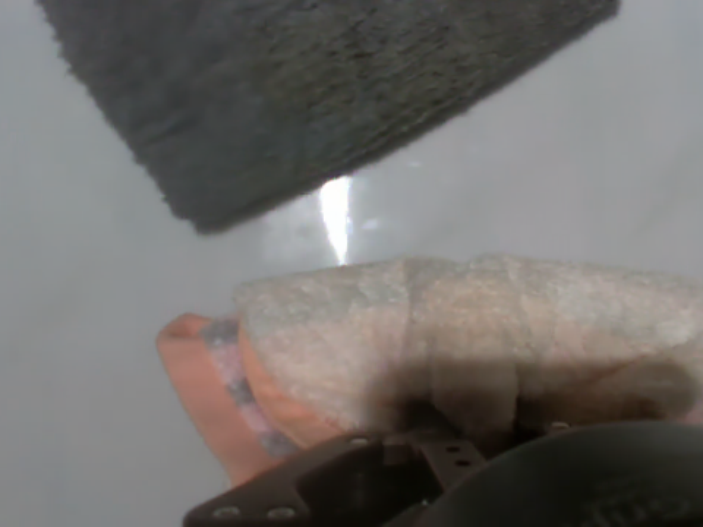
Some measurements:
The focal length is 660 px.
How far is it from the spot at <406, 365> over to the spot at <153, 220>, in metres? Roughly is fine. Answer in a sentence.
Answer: Between the spot at <406, 365> and the spot at <153, 220>, the distance is 0.15 metres.
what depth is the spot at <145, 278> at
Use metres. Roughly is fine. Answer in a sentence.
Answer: The range from the camera to the spot at <145, 278> is 0.26 metres.
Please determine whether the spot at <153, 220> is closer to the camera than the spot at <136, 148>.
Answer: nope
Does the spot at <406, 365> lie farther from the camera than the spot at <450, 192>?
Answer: nope
